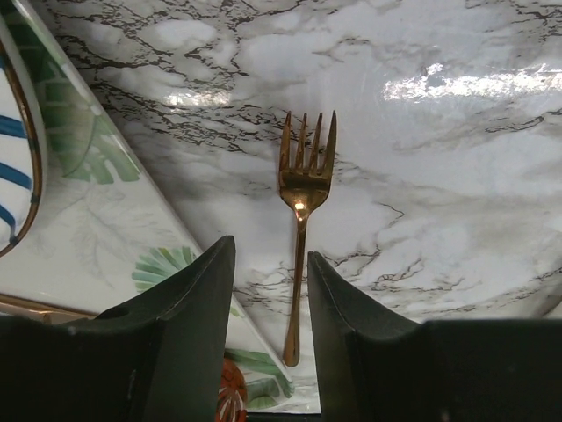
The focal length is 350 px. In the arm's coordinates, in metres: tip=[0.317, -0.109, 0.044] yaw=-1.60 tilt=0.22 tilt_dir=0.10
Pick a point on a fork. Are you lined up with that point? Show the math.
Fork: pixel (303, 184)
Going straight down, the gripper lands at: (272, 216)
Gap right in the picture ≈ 0.015 m
Gap up in the picture ≈ 0.022 m
Picture right, in the arm's axes = (cos(yaw), sin(yaw)) = (cos(-1.60), sin(-1.60)) = (-0.029, -1.000)
Picture up, in the arm's axes = (-sin(yaw), cos(yaw)) = (1.000, -0.029)
Move = gap right × picture right + gap up × picture up = 0.015 × (-0.029, -1.000) + 0.022 × (1.000, -0.029) = (0.022, -0.016) m
Target = tip + move = (0.317, -0.109) + (0.022, -0.016) = (0.339, -0.125) m
Length of the move = √(0.022² + (-0.016)²) = 0.027 m
Lined up (within 0.02 m)? 0.027 ≥ 0.02, so no
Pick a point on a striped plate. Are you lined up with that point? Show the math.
Striped plate: pixel (26, 182)
Going straight down, the gripper lands at: (272, 216)
Gap right in the picture ≈ -0.100 m
Gap up in the picture ≈ 0.031 m
Picture right, in the arm's axes = (cos(yaw), sin(yaw)) = (cos(-1.60), sin(-1.60)) = (-0.029, -1.000)
Picture up, in the arm's axes = (-sin(yaw), cos(yaw)) = (1.000, -0.029)
Move = gap right × picture right + gap up × picture up = -0.100 × (-0.029, -1.000) + 0.031 × (1.000, -0.029) = (0.034, 0.099) m
Target = tip + move = (0.317, -0.109) + (0.034, 0.099) = (0.351, -0.010) m
Length of the move = √(0.034² + 0.099²) = 0.105 m
Lined up (within 0.02 m)? 0.105 ≥ 0.02, so no
